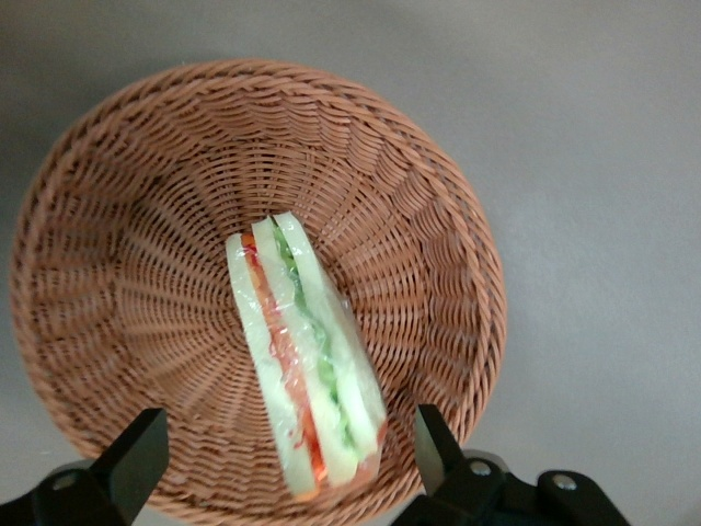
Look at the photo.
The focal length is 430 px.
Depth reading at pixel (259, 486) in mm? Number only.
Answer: 295
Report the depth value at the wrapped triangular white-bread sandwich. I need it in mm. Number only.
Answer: 208
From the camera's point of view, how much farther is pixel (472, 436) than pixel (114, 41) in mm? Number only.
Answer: 51
